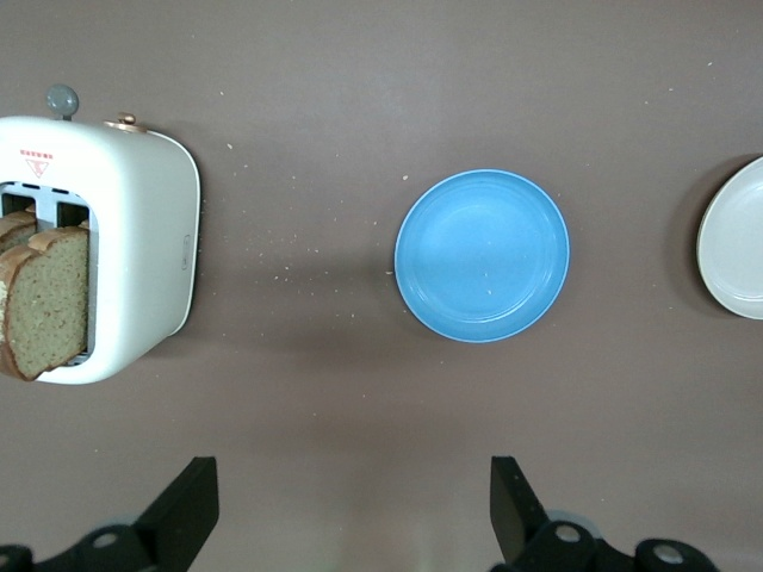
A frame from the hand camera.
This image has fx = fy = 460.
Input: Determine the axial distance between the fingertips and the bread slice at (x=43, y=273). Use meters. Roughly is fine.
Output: Looking down the gripper's axis, the fingertips are behind the bread slice at (x=43, y=273) by 0.18 m.
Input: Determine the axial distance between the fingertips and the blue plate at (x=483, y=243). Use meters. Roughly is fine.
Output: Looking down the gripper's axis, the fingertips are behind the blue plate at (x=483, y=243) by 0.38 m.
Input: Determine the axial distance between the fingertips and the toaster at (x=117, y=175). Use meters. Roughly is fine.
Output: Looking down the gripper's axis, the fingertips are behind the toaster at (x=117, y=175) by 0.21 m.
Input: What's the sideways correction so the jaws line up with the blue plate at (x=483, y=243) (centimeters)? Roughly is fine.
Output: The side offset from the fingertips to the blue plate at (x=483, y=243) works out to 12 cm to the right.
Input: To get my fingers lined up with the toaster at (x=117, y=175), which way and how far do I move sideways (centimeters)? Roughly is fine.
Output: With respect to the gripper tips, the lateral displacement of the toaster at (x=117, y=175) is 20 cm to the left.
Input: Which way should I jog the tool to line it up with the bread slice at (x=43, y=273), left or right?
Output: To line up with the bread slice at (x=43, y=273), the gripper must shift left.
